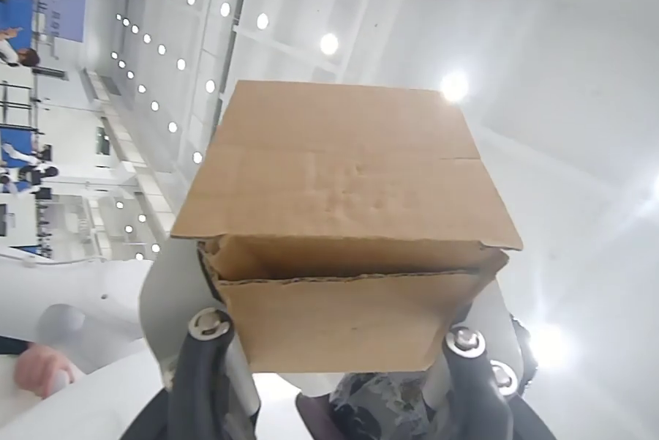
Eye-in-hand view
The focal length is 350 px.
Does the width of the brown corrugated cardboard carton @ (346, 217) exceed 5 centimeters?
yes
How far into the scene is the brown corrugated cardboard carton @ (346, 217), counting from the camera? Reply in plain English.
That's 8.3 centimeters.
